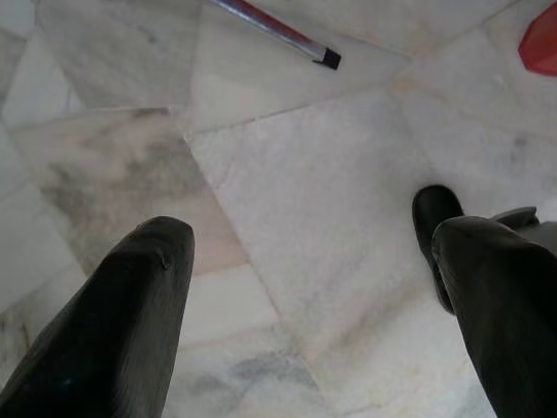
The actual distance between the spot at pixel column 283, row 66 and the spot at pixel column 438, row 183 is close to 28.7 cm.
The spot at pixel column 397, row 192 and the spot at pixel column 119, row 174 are 46.2 cm apart.
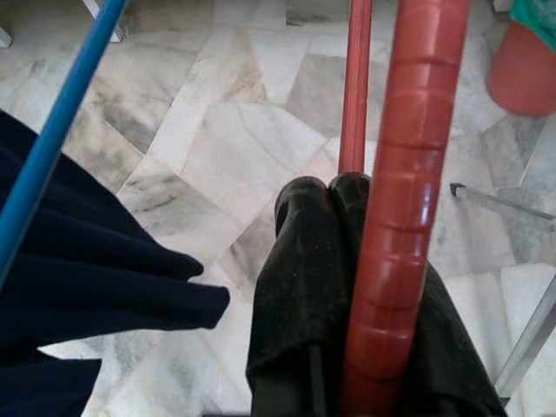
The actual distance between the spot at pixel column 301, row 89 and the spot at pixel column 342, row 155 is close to 87.2 cm.
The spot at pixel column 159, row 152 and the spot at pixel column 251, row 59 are 37.2 cm apart.
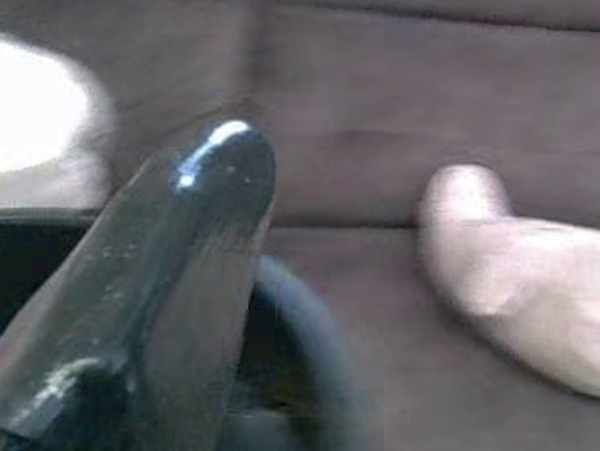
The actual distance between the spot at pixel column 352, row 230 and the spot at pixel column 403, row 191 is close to 8.7 cm.
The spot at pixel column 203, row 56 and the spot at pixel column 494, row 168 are 42.7 cm apart.
